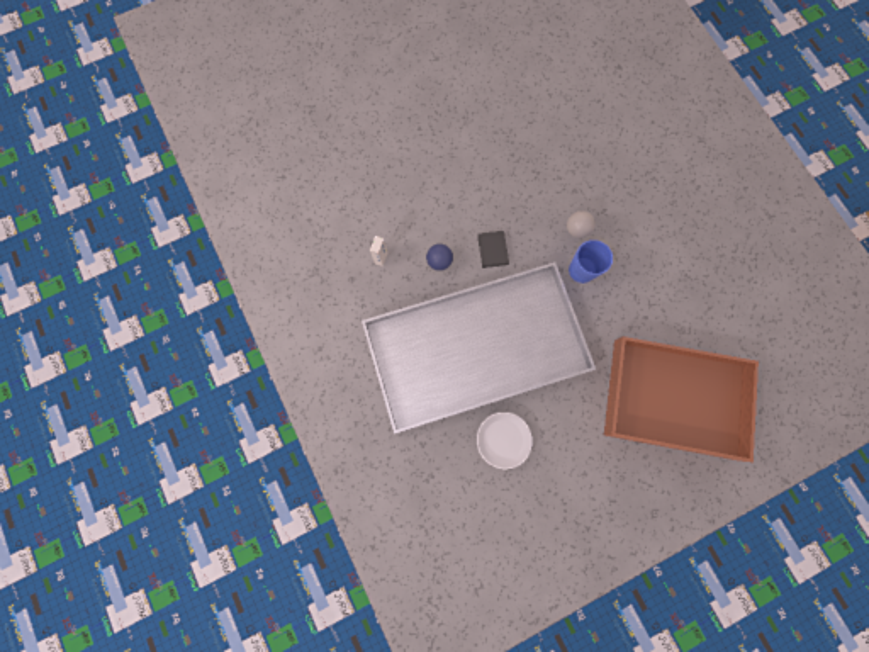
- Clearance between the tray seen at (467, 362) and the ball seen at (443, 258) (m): 0.038
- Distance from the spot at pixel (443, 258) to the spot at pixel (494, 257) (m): 0.081
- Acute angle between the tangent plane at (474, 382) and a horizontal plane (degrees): 0
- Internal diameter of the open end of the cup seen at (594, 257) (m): 0.047
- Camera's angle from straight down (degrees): 12
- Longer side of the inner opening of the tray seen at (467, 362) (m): 0.285
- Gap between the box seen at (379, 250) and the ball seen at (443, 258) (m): 0.059
